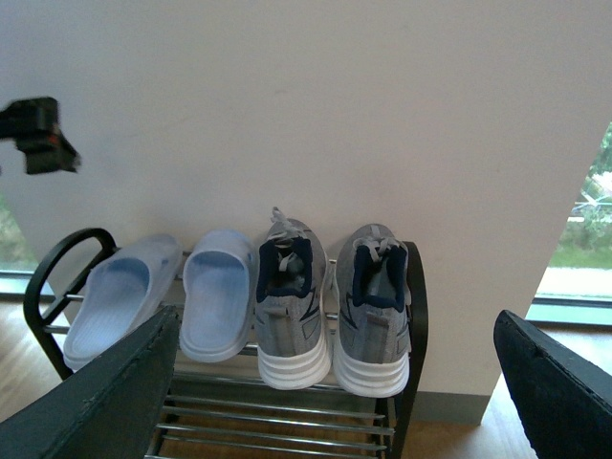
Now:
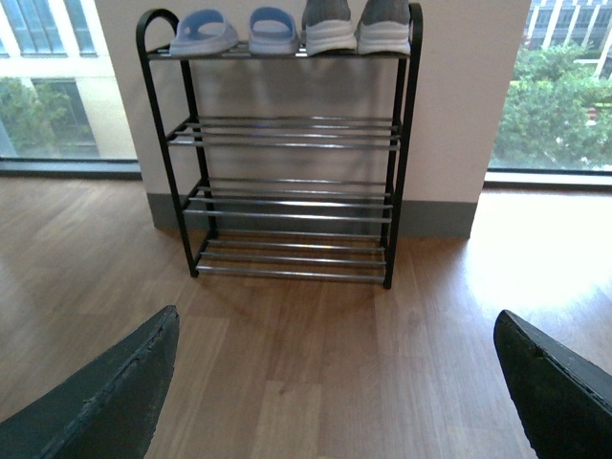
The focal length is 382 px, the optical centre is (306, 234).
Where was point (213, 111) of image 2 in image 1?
hidden
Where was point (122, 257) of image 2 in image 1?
hidden
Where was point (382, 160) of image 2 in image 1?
hidden
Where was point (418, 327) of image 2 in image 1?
hidden
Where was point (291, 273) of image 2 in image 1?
hidden
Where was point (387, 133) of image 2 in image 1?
hidden
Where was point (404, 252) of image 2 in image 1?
hidden
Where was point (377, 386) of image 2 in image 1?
hidden
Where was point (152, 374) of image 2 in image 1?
on the gripper
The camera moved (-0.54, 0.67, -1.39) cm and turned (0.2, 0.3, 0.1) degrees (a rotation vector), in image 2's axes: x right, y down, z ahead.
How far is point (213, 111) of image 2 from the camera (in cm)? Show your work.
In image 1: hidden, so can't triangulate
Depth by eye ≈ 94.5 cm
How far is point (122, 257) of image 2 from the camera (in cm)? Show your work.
In image 1: hidden, so can't triangulate
Depth by eye ≈ 104.8 cm
